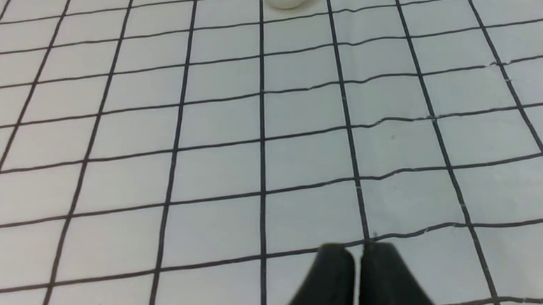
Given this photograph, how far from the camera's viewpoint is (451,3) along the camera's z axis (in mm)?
411

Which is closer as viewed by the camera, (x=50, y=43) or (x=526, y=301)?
(x=526, y=301)

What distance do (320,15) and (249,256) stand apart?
0.197 m

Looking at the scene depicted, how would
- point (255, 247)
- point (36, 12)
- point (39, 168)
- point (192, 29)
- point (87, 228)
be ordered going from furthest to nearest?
point (36, 12) > point (192, 29) > point (39, 168) > point (87, 228) > point (255, 247)

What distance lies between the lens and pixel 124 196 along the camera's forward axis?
0.328 metres

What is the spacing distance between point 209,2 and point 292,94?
12.4 cm

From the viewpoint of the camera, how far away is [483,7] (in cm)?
40.4

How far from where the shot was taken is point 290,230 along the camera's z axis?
29.7 centimetres

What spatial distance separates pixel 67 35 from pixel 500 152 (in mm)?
297

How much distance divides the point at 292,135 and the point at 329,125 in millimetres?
21

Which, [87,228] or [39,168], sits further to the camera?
[39,168]

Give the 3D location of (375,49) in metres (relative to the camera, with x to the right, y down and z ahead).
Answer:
(0.064, -0.064, 0.387)

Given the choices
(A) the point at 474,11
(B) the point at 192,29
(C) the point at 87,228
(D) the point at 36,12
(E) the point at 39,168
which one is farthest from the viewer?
(D) the point at 36,12

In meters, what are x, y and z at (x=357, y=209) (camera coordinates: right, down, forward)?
(0.041, 0.027, 0.299)

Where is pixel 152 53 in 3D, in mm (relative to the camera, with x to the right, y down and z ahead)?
(-76, -64, 417)

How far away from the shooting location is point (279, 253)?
28.9 cm

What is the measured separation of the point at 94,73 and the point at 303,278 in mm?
208

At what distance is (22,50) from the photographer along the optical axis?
1.440 feet

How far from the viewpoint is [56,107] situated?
1.274 ft

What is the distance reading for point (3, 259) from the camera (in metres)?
0.310

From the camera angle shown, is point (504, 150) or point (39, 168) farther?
point (39, 168)

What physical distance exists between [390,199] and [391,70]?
102 mm

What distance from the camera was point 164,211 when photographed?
12.48 inches
